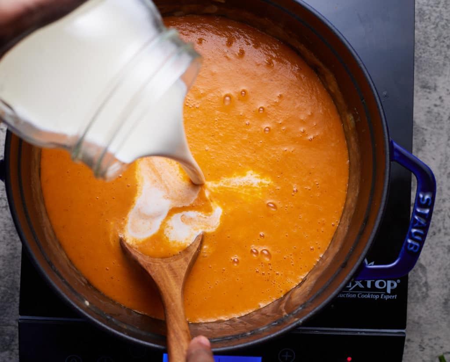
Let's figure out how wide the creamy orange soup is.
About 8.6 inches.
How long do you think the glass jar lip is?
About 3.2 inches.
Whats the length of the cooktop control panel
About 11.3 inches.
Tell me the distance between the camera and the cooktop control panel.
About 18.8 inches.
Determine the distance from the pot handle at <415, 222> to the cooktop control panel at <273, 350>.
About 5.8 inches.
